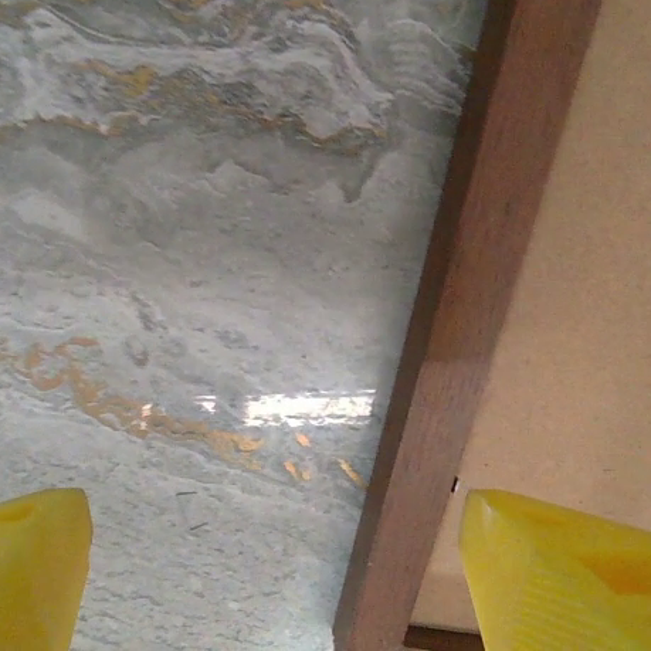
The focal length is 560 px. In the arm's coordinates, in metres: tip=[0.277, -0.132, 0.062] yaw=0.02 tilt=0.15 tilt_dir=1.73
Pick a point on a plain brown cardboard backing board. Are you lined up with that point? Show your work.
Plain brown cardboard backing board: at (596, 420)
Going straight down, the gripper lands at: (279, 394)
Gap right in the image ≈ 0.077 m
Gap up in the image ≈ -0.004 m
Image right, in the arm's axes = (cos(yaw), sin(yaw)) = (cos(0.02), sin(0.02)) = (1.000, 0.020)
Image up, in the arm's axes = (-sin(yaw), cos(yaw)) = (-0.020, 1.000)
Move = gap right × image right + gap up × image up = 0.077 × (1.000, 0.020) + (-0.004) × (-0.020, 1.000) = (0.077, -0.002) m
Target = tip + move = (0.277, -0.132) + (0.077, -0.002) = (0.354, -0.134) m
Distance to move = √(0.077² + (-0.002)²) = 0.077 m
Lined up (within 0.02 m)? 0.077 ≥ 0.02, so no
